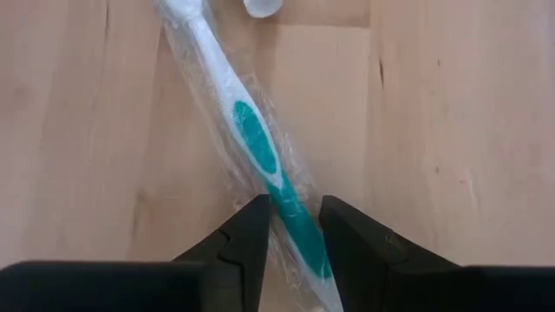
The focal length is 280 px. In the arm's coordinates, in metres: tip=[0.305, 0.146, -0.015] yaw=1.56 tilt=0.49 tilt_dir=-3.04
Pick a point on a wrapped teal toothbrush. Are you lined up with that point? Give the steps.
Wrapped teal toothbrush: at (261, 156)
Where the gripper would land: (303, 205)
Offset right in the picture: about -0.015 m
Offset up in the picture: about 0.018 m
Picture right, in the arm's axes = (cos(yaw), sin(yaw)) = (cos(1.56), sin(1.56)) = (0.011, 1.000)
Picture up, in the arm's axes = (-sin(yaw), cos(yaw)) = (-1.000, 0.011)
Move = offset right * picture right + offset up * picture up = -0.015 * (0.011, 1.000) + 0.018 * (-1.000, 0.011) = (-0.018, -0.015) m
Target = tip + move = (0.305, 0.146) + (-0.018, -0.015) = (0.287, 0.131) m
Length of the move = sqrt((-0.018)^2 + (-0.015)^2) = 0.023 m
Lined up (within 0.02 m)? 0.023 >= 0.02, so no
